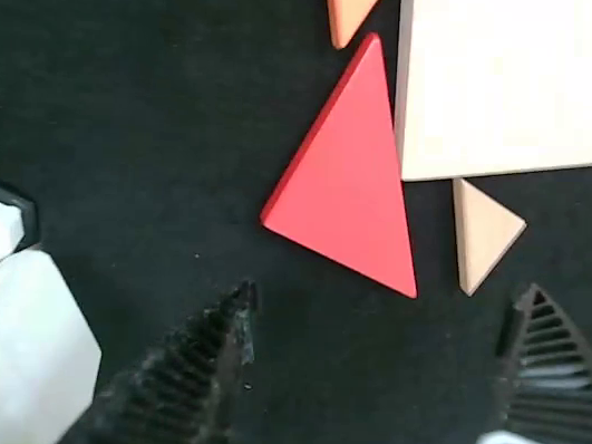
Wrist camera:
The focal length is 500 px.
**Question:** What's the 3D distance the red triangle at (351, 185) to the spot at pixel (100, 324) (mm)? Digits only.
**Answer:** 98

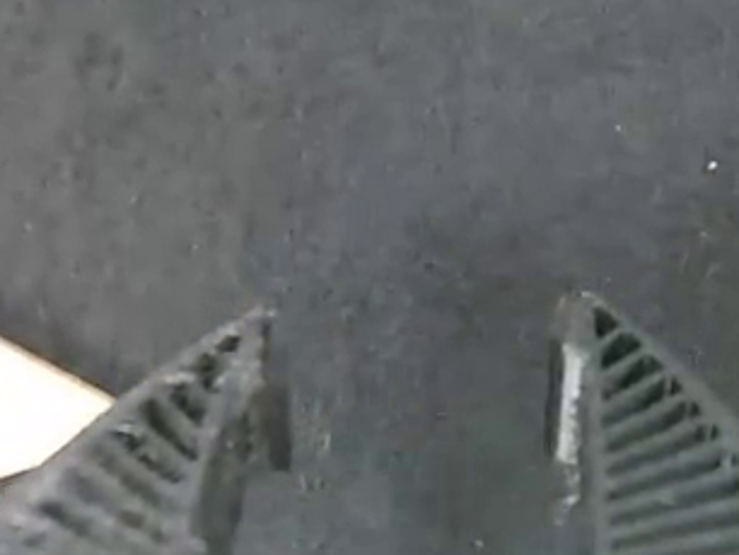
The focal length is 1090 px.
**Question:** What's the 3D distance the spot at pixel (414, 493) to the spot at pixel (121, 466) (mm)? Digits only.
**Answer:** 68

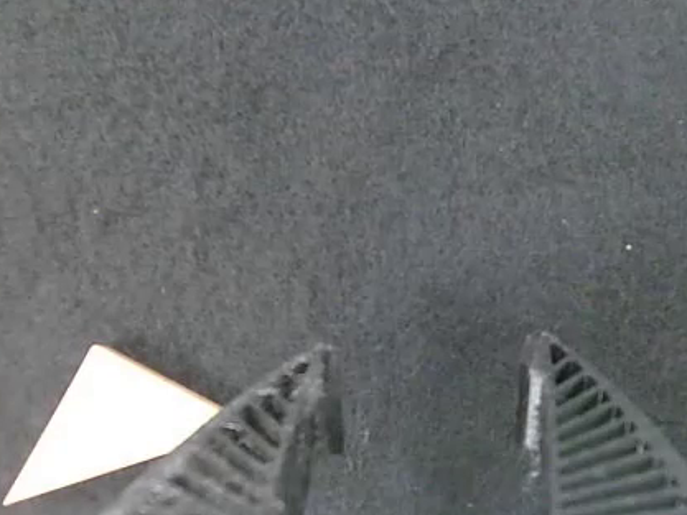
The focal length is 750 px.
**Question:** What's the 3D distance the spot at pixel (592, 241) to the small beige triangle at (107, 423) (mm)? Digits only.
**Answer:** 111

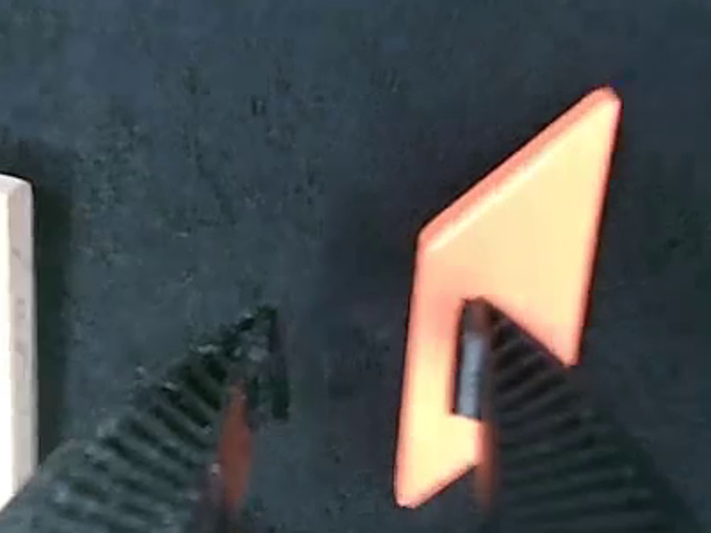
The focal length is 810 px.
**Question:** What's the 3D distance the orange parallelogram at (523, 245) to the spot at pixel (179, 391) (mm)? Digits only.
**Answer:** 54

